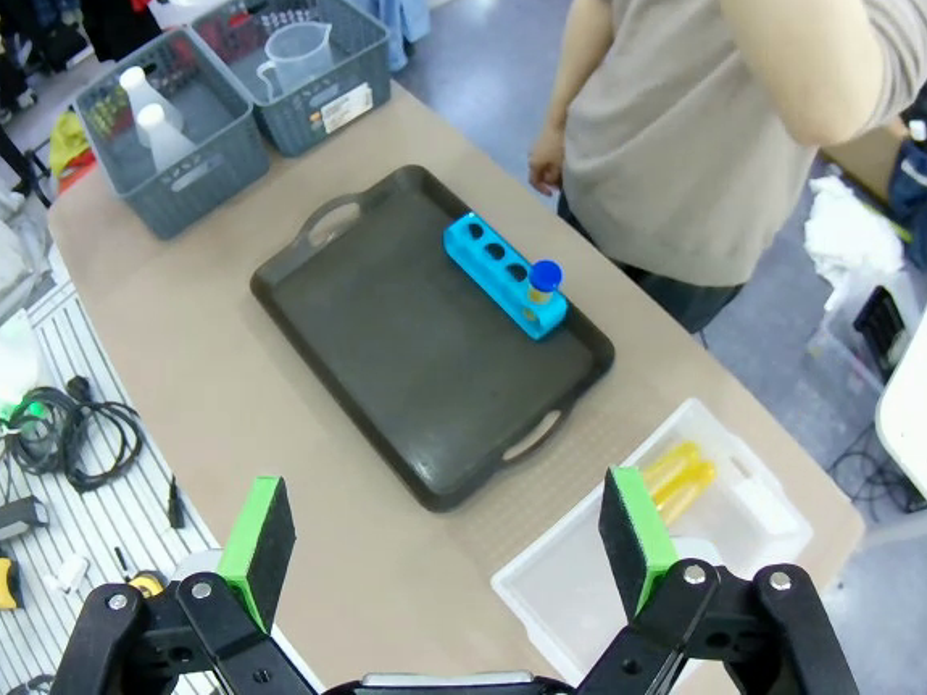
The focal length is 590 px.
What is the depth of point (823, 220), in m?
1.75
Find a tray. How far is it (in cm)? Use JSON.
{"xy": [448, 389], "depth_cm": 67.4}
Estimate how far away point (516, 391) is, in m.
0.67
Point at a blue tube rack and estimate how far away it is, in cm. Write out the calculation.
Pixel: (481, 252)
Endpoints: (454, 223), (556, 326)
Apparent size = √((556 - 454)² + (326 - 223)²) = 145 px
Physical size ≈ 17.5 cm
Depth = focal length × physical size / apparent size = 590 × 17.5 / 145 = 71.2 cm
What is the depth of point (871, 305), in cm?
135.9
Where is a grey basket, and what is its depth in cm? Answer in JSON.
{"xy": [170, 199], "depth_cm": 73.4}
